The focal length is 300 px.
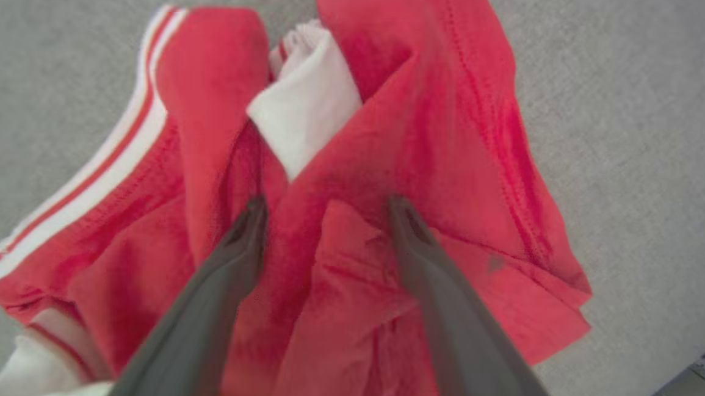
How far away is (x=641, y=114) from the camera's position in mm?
137

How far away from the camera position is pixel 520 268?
0.13 metres

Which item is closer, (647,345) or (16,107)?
(16,107)

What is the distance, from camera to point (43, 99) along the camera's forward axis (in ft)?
0.39

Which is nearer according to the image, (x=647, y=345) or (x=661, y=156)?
(x=661, y=156)

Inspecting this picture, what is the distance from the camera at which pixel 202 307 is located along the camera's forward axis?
6.6 cm

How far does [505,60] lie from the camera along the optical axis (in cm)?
12.1

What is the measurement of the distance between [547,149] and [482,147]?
0.03m

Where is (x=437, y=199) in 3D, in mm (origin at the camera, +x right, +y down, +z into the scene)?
(34, 0, 123)

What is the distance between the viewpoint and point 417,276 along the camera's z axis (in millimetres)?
81

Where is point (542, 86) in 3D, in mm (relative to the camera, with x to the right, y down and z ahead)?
(83, -49, 129)

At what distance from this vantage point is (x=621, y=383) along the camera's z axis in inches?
6.88

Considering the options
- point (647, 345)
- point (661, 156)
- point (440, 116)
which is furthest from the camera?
point (647, 345)

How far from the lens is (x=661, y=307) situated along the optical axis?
165 mm

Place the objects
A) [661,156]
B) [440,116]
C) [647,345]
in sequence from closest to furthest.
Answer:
1. [440,116]
2. [661,156]
3. [647,345]

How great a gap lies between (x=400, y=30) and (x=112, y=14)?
0.12 metres

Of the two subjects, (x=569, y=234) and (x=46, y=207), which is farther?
(x=569, y=234)

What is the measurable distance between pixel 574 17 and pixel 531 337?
14.2 cm

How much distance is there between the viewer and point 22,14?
114 mm

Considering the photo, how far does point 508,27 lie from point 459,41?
2.7 centimetres

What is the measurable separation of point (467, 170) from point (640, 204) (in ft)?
0.32

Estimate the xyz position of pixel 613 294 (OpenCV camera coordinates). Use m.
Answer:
(0.135, 0.050, 0.157)

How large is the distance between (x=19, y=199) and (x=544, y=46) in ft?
0.81
